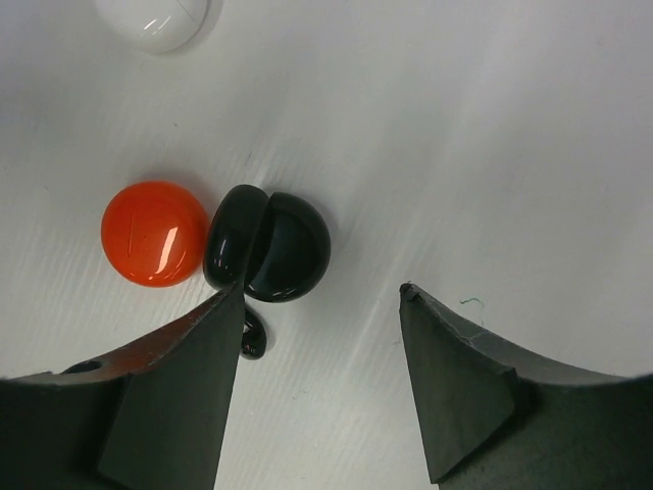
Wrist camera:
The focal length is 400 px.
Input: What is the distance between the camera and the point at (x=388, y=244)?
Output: 18.4 centimetres
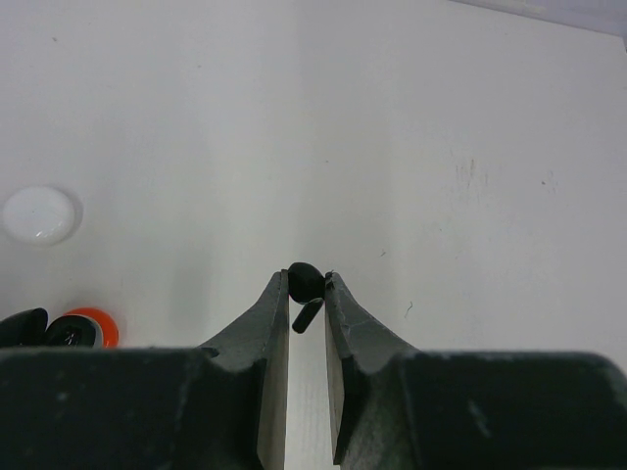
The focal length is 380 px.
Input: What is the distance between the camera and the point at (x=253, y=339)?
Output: 8.3 centimetres
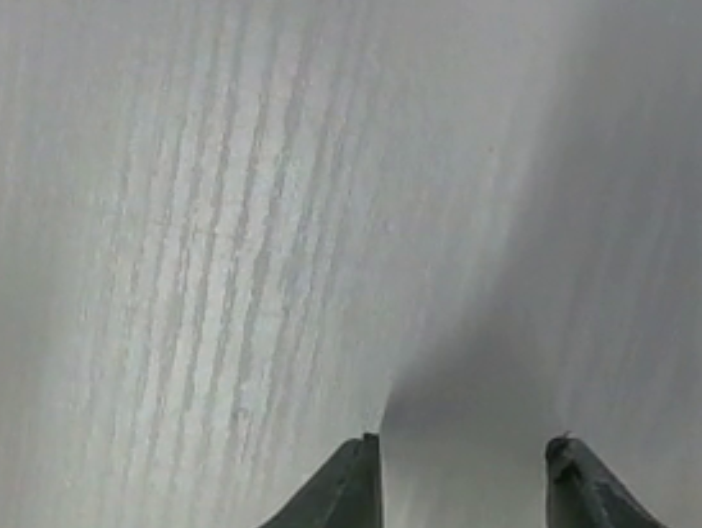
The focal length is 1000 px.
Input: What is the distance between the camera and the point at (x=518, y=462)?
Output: 15.2 centimetres
